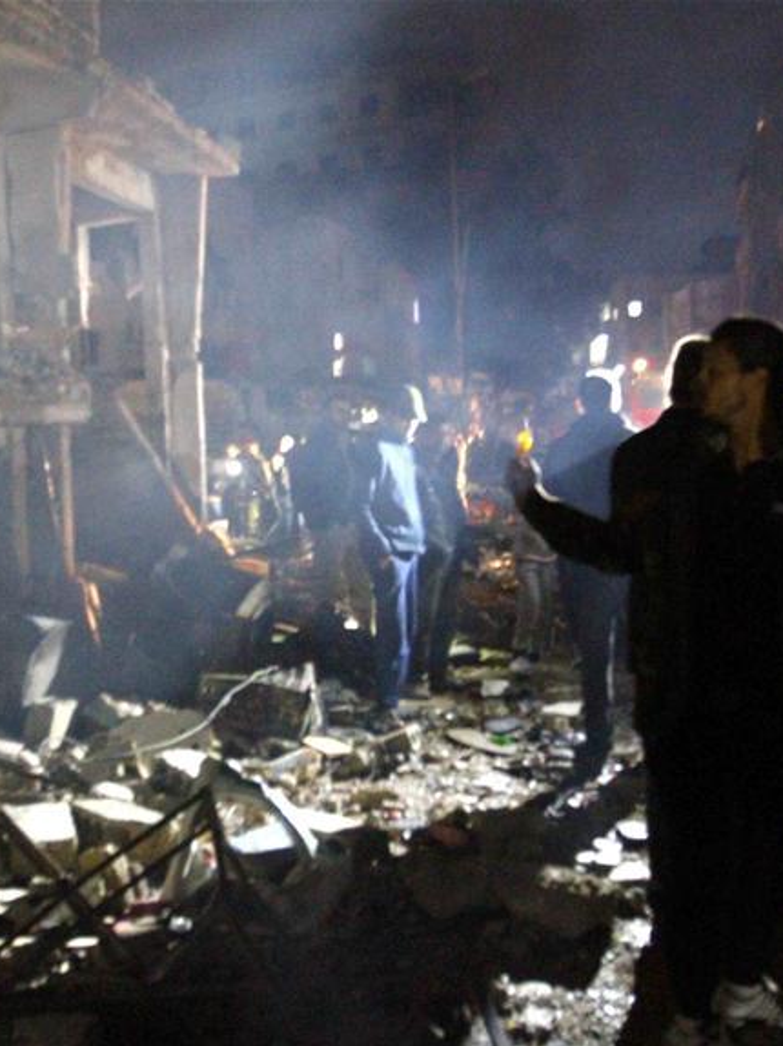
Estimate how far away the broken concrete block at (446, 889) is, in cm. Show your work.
Endpoints: (403, 884), (492, 884)
Physical span ≈ 37.5 cm
Span in pixels = 492 - 403 = 89 px
Focal length ≈ 1090 px
Depth = focal length × physical span / span in pixels = 1090 × 37.5 / 89 = 459.3 cm
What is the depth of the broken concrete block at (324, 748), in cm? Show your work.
Endpoints: (302, 743), (353, 749)
Physical span ≈ 34.2 cm
Span in pixels = √((353 - 302)² + (749 - 743)²) = 51 px
Depth = focal length × physical span / span in pixels = 1090 × 34.2 / 51 = 730.9 cm
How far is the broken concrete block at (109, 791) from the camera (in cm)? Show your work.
Endpoints: (90, 788), (135, 795)
Physical span ≈ 25.2 cm
Span in pixels = √((135 - 90)² + (795 - 788)²) = 46 px
Depth = focal length × physical span / span in pixels = 1090 × 25.2 / 46 = 597.1 cm
